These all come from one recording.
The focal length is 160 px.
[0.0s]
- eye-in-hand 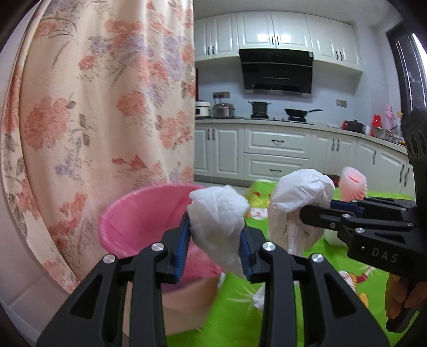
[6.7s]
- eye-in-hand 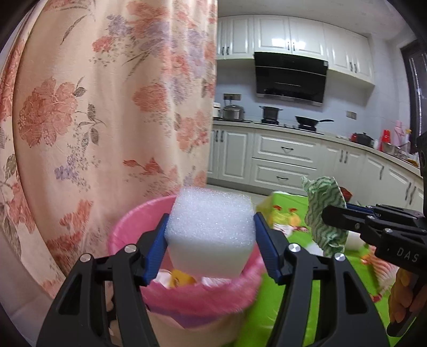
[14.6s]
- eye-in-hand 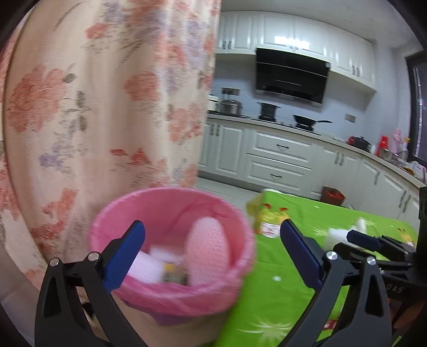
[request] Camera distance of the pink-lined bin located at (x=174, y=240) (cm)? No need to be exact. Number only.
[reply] 35
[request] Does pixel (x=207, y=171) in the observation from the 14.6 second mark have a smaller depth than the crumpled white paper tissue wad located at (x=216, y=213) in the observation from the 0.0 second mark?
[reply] no
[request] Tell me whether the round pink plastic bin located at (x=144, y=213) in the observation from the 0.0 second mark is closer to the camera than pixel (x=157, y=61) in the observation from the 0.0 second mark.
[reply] yes
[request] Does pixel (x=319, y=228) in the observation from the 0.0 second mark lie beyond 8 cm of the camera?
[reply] yes
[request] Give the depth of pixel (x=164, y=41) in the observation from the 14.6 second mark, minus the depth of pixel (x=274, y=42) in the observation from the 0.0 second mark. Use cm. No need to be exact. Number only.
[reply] -110
